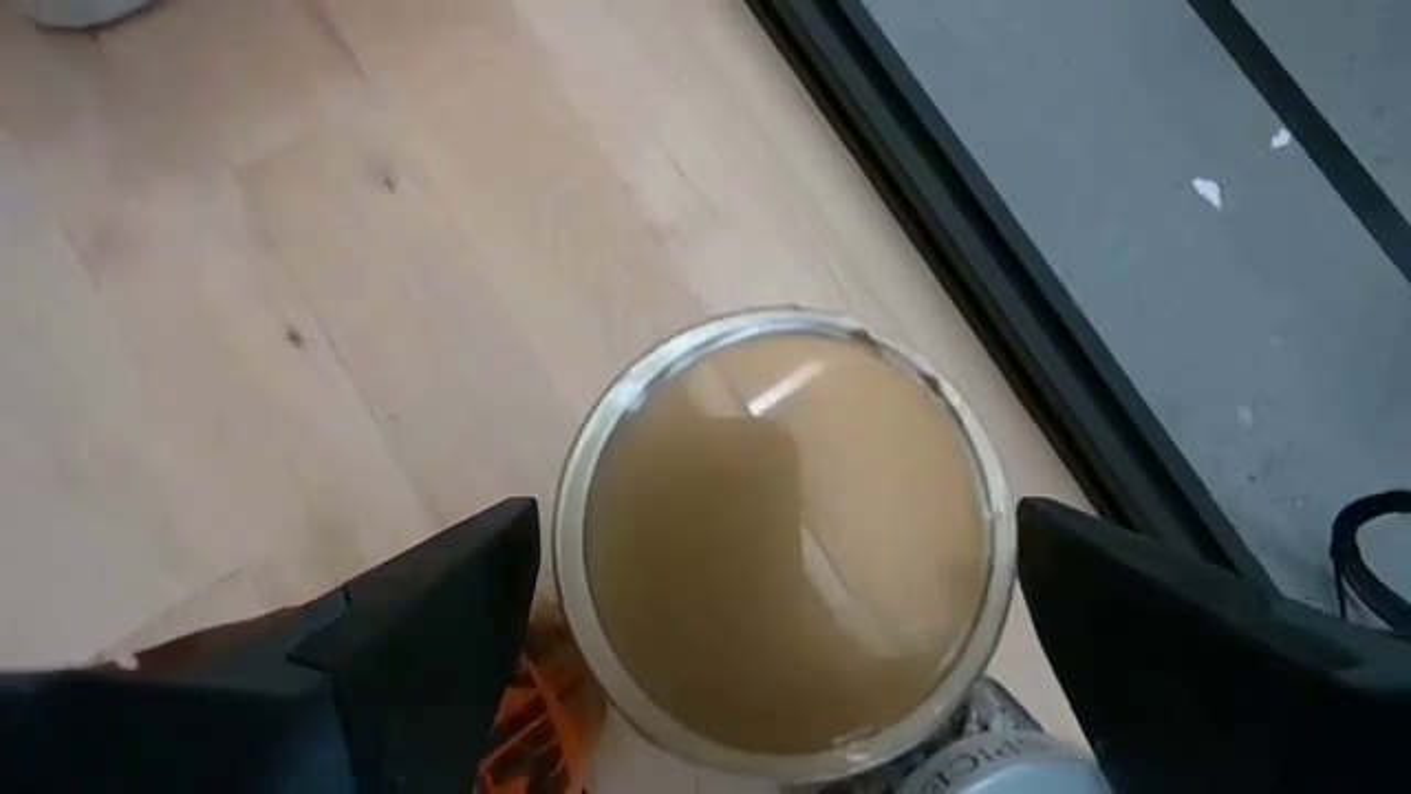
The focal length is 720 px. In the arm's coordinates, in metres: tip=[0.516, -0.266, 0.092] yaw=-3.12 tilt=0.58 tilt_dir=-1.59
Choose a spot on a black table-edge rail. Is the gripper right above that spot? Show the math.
Black table-edge rail: pixel (995, 351)
Spot straight below the gripper: (779, 520)
Error right in the picture: about 0.073 m
Error up in the picture: about 0.053 m
Picture right, in the arm's axes = (cos(yaw), sin(yaw)) = (cos(-3.12), sin(-3.12)) = (-1.000, -0.022)
Picture up, in the arm's axes = (-sin(yaw), cos(yaw)) = (0.022, -1.000)
Move = error right * picture right + error up * picture up = 0.073 * (-1.000, -0.022) + 0.053 * (0.022, -1.000) = (-0.072, -0.055) m
New position = tip + move = (0.516, -0.266) + (-0.072, -0.055) = (0.444, -0.321) m
Distance to move = sqrt((-0.072)^2 + (-0.055)^2) = 0.091 m
Lined up (within 0.02 m)? 0.091 >= 0.02, so no
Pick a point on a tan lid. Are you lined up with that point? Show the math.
Tan lid: pixel (777, 530)
Spot straight below the gripper: (779, 520)
Error right in the picture: about -0.003 m
Error up in the picture: about -0.002 m
Picture right, in the arm's axes = (cos(yaw), sin(yaw)) = (cos(-3.12), sin(-3.12)) = (-1.000, -0.022)
Picture up, in the arm's axes = (-sin(yaw), cos(yaw)) = (0.022, -1.000)
Move = error right * picture right + error up * picture up = -0.003 * (-1.000, -0.022) + (-0.002) * (0.022, -1.000) = (0.003, 0.002) m
New position = tip + move = (0.516, -0.266) + (0.003, 0.002) = (0.519, -0.264) m
Distance to move = sqrt(0.003^2 + 0.002^2) = 0.004 m
Lined up (within 0.02 m)? 0.004 < 0.02, so yes
